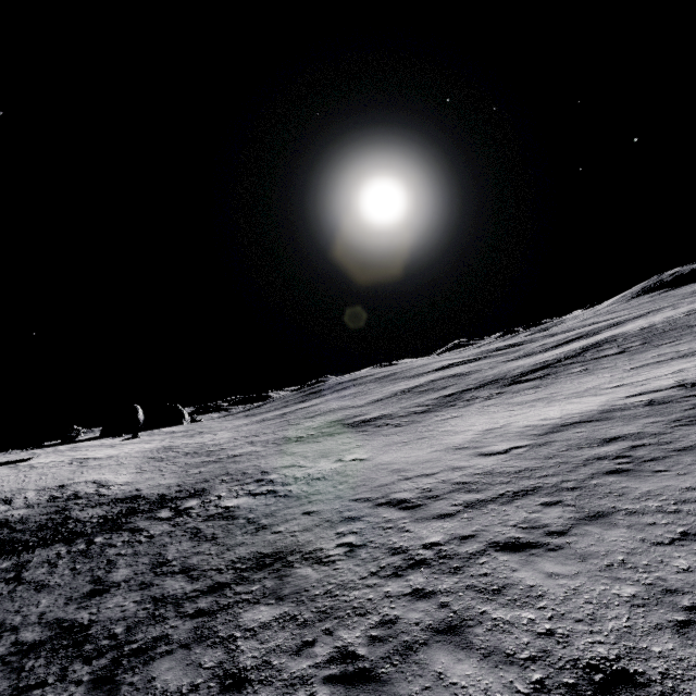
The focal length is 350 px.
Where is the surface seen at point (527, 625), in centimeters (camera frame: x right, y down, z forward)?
(276, 426, 533)

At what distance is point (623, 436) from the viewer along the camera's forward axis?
37.6ft

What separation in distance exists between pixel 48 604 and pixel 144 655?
7197mm

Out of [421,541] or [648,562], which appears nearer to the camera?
[648,562]

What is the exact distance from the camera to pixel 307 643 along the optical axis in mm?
6488

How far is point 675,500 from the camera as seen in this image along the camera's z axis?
7219 millimetres

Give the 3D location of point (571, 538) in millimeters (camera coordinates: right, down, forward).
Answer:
(4520, 3860, 7039)

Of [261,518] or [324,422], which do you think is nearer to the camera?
[261,518]

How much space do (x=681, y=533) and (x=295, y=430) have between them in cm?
3236

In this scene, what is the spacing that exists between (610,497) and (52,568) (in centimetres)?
2074

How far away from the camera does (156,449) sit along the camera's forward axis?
144 ft

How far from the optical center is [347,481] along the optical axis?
51.6 feet

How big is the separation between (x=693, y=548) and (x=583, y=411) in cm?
1115

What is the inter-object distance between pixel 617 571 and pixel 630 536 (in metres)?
1.12

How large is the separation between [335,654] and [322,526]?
18.3 ft

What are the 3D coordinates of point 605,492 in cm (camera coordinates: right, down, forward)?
(619, 347, 838)

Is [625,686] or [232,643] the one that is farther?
[232,643]

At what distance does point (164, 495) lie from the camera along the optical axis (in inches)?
863

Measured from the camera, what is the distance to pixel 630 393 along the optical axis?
16.6 metres

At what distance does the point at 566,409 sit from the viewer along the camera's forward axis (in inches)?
673

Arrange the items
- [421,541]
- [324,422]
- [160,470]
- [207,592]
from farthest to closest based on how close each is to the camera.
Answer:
[324,422]
[160,470]
[207,592]
[421,541]

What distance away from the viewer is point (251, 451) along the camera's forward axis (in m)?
29.4

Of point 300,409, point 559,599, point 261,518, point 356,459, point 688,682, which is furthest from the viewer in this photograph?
point 300,409
